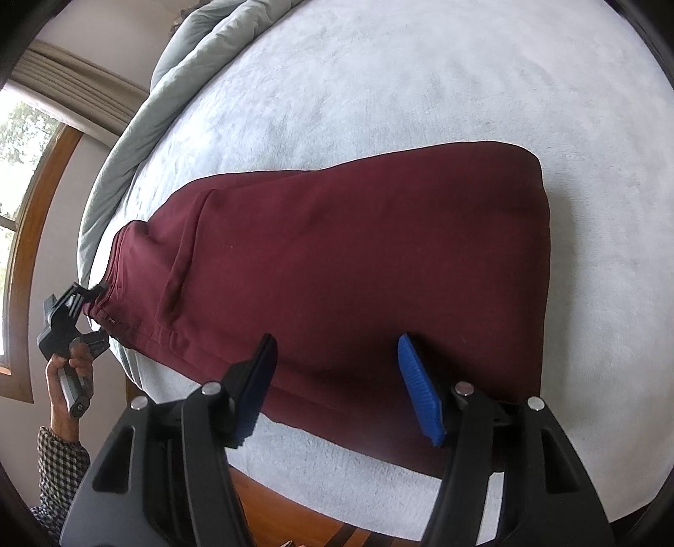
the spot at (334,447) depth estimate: 152 mm
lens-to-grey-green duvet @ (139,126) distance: 471 mm
